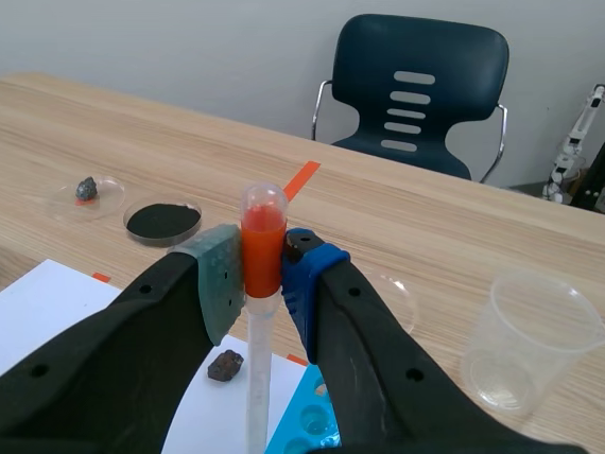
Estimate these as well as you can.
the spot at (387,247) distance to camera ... 0.482 meters
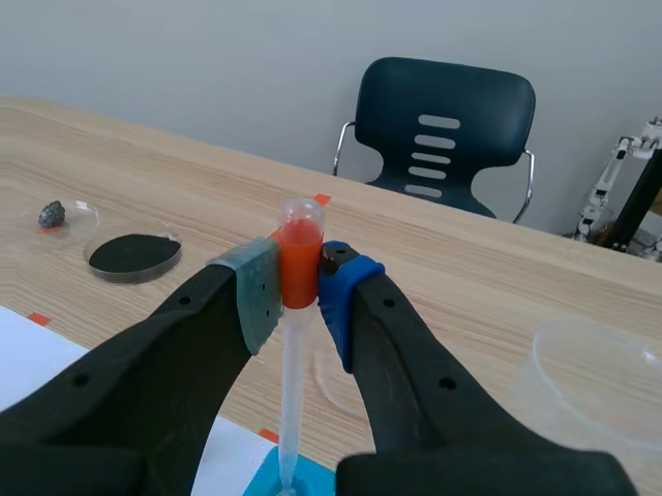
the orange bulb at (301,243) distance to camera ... 0.114 meters
